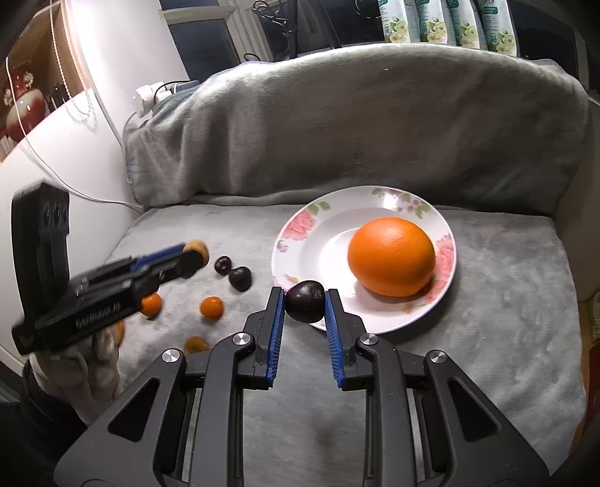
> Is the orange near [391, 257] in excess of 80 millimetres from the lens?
Yes
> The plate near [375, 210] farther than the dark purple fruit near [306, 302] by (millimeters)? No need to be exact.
139 millimetres
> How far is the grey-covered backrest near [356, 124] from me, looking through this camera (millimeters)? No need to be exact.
226 millimetres
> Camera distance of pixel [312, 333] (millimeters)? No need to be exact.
191 millimetres
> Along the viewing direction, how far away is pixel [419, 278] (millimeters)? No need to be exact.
152 millimetres
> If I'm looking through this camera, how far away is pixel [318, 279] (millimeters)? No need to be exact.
224 millimetres
